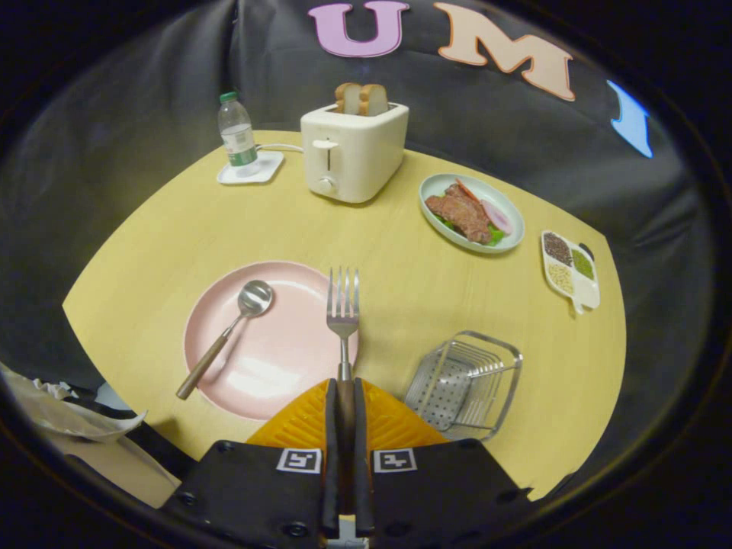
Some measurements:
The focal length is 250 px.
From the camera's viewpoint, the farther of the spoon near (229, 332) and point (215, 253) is point (215, 253).
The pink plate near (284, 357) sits 26.6 centimetres from the camera.
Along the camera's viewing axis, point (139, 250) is 34.4 centimetres out.
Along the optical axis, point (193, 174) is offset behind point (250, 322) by 19.8 centimetres.
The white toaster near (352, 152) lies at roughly 31.9 centimetres from the camera.
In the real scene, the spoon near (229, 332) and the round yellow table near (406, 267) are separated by 25.9 centimetres, point to point.
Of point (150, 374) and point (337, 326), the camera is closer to point (337, 326).
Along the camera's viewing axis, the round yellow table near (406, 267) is 35.9 centimetres out.
